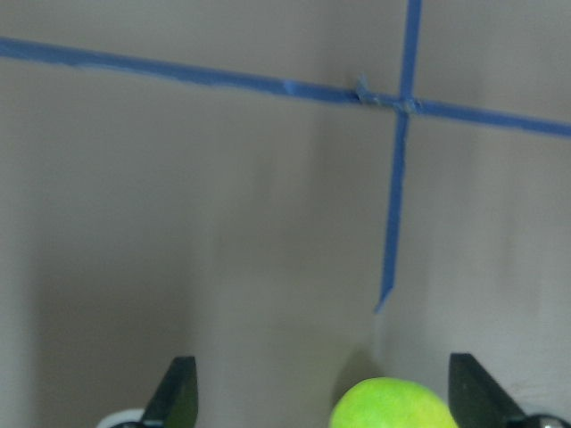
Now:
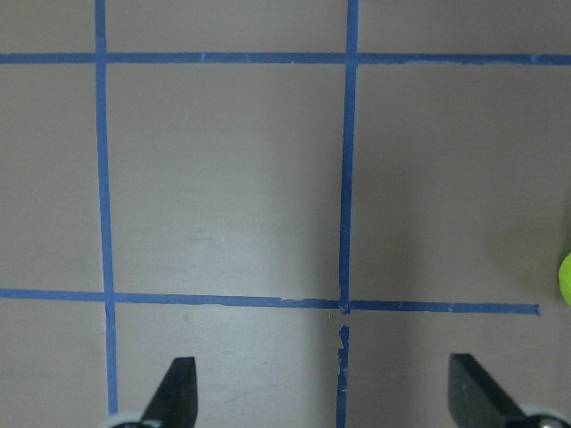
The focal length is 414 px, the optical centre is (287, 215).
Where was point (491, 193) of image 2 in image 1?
[228, 287]
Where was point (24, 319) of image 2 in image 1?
out of view
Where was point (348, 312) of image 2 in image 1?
out of view
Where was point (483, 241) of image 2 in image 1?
[215, 359]
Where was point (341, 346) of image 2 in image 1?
out of view
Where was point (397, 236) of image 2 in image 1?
[75, 356]
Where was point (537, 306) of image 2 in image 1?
out of view
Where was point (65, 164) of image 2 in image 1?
out of view
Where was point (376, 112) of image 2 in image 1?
[36, 150]
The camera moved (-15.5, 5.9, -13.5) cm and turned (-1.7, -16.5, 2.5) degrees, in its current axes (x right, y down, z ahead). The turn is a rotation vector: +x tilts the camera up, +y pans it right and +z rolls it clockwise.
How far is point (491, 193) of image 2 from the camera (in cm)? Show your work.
Match in image 1: (228, 287)
Lens distortion: small
Corrected for the turn = (228, 287) rotated by (1.7, 16.5, -2.5) degrees = (351, 274)
Disparity in x = 351 − 491 = -140 px
Pixels from centre = 351 − 287 = 64 px
Depth = (focal length × move right − pixels from centre × move ahead) ÷ disparity = (414 × (-15.5) − 64 × (-13.5)) ÷ (-140) = (-6417 − (-864)) ÷ (-140) = -5553 ÷ (-140) = 39.7 cm
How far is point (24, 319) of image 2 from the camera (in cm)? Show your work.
Match in image 1: out of view, so can't triangulate
Depth ≈ 43.5 cm
